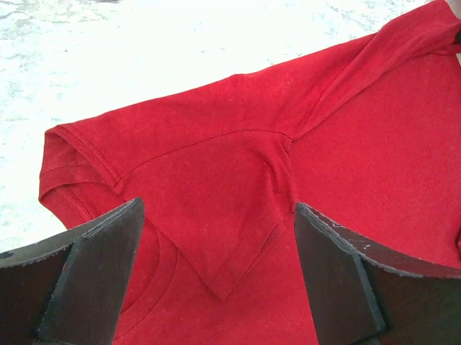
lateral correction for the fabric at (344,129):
right
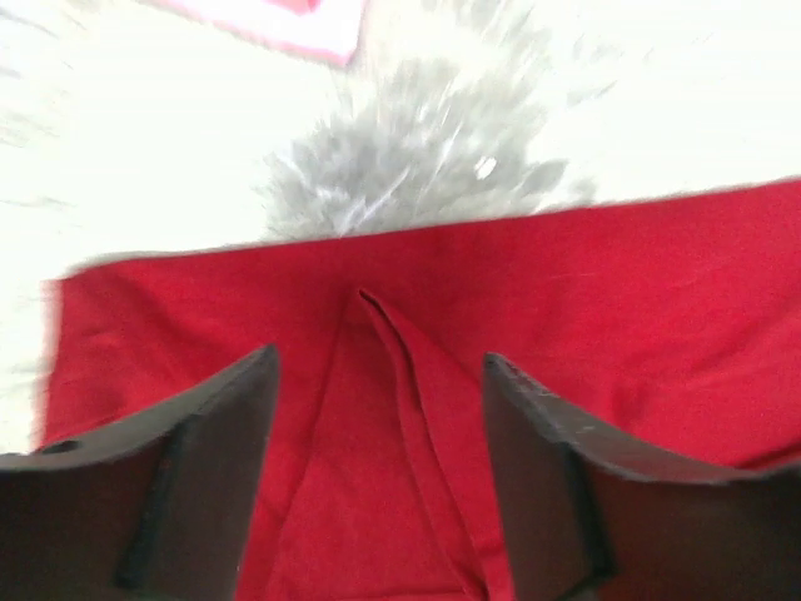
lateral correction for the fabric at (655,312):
right
